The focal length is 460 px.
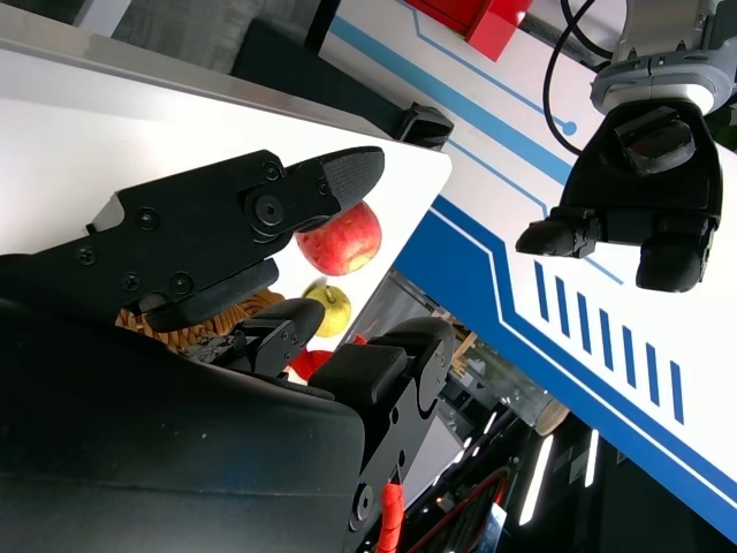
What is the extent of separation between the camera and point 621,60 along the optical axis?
0.28 m

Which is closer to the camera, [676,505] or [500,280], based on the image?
[500,280]

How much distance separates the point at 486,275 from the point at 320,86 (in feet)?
2.13

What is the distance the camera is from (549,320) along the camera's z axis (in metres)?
1.15

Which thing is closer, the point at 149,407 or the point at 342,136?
the point at 149,407

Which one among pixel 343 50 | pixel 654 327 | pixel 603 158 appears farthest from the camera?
pixel 343 50

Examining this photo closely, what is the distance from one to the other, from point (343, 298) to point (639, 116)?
34.1cm

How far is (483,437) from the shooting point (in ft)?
15.70

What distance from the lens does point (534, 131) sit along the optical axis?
1.14 meters

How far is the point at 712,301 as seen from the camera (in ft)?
3.14

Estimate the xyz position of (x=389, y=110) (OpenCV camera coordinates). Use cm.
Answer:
(4.3, -40.0, 106.8)

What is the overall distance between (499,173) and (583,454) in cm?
343.6

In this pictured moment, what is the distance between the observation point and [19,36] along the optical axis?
0.537ft

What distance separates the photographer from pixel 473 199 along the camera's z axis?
4.093ft

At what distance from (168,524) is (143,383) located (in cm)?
1.9

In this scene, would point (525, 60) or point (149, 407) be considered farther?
point (525, 60)

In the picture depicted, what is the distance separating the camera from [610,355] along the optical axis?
1.08 metres

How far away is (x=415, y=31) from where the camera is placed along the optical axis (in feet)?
3.94

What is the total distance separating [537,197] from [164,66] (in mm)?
1076

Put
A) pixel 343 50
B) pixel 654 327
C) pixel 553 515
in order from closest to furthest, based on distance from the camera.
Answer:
pixel 654 327
pixel 343 50
pixel 553 515

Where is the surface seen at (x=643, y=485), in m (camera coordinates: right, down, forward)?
(1.841, 1.396, 3.045)

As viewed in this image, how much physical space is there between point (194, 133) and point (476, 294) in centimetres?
109.8

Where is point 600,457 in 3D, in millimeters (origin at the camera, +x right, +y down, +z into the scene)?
(1799, 1401, 3539)
